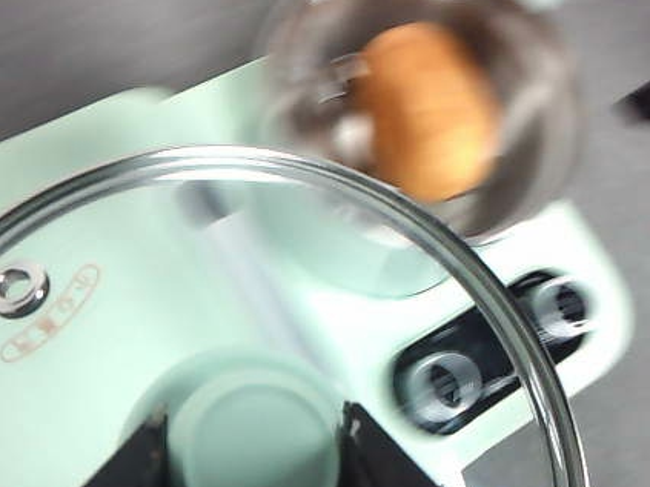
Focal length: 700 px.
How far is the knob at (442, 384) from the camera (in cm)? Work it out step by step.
Physical size ≈ 4.2 cm
Endpoints: (412, 415), (470, 357)
Size in pixels = √((470 - 412)² + (415 - 357)²) = 82 px
Distance from the camera = focal length × physical size / size in pixels = 700 × 4.2 / 82 = 35.9 cm
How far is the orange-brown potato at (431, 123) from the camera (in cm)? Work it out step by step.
Physical size ≈ 8.9 cm
Endpoints: (402, 26), (454, 195)
Size in pixels = √((454 - 402)² + (195 - 26)²) = 177 px
Distance from the camera = focal length × physical size / size in pixels = 700 × 8.9 / 177 = 35.2 cm
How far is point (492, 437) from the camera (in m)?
0.371
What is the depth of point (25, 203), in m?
0.164
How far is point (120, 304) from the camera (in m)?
0.331
